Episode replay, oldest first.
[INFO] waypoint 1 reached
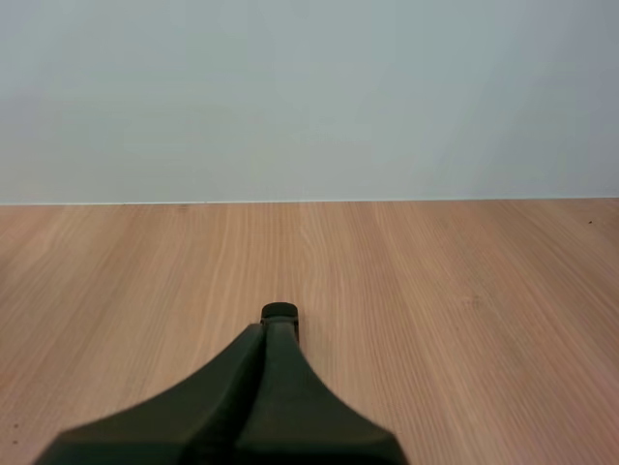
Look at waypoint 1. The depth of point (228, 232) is 38.6 centimetres.
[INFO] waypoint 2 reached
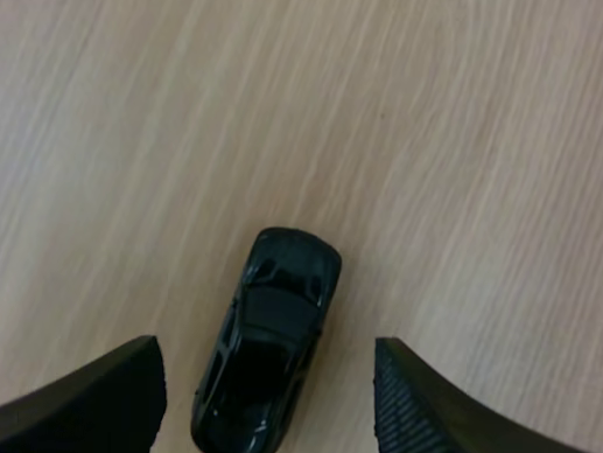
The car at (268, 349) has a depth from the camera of 12.4 centimetres.
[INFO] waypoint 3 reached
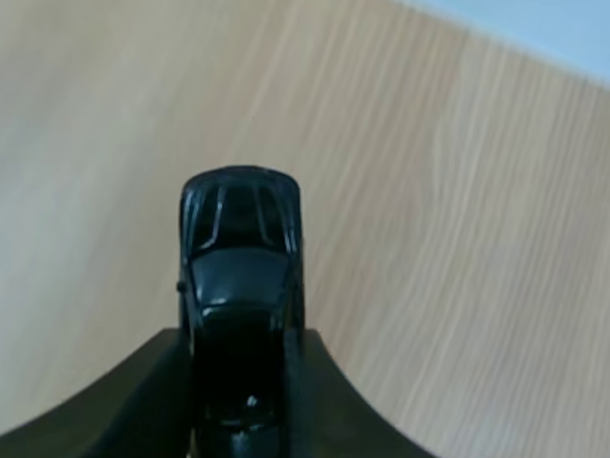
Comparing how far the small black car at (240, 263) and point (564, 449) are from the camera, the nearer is the small black car at (240, 263).
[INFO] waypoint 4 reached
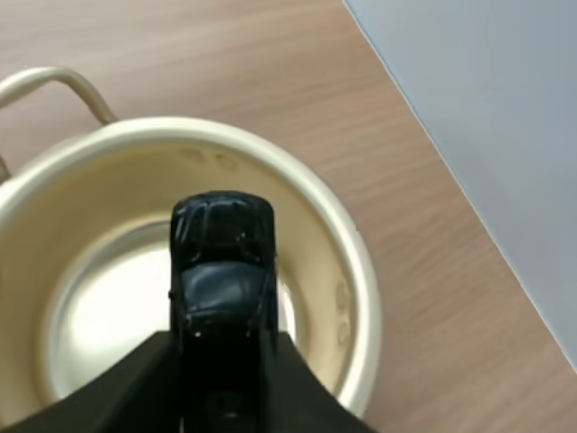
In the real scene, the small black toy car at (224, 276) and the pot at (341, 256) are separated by 10.7 centimetres, point to point.
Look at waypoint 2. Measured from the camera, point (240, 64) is 14.9 centimetres away.
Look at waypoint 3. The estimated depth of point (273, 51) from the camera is 25.3 centimetres.
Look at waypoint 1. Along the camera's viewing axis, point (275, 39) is 33.9 centimetres out.
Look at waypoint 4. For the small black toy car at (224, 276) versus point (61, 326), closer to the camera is the small black toy car at (224, 276).
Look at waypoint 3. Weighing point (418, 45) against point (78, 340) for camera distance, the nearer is point (78, 340).
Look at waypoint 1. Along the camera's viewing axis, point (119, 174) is 40.8 centimetres out.
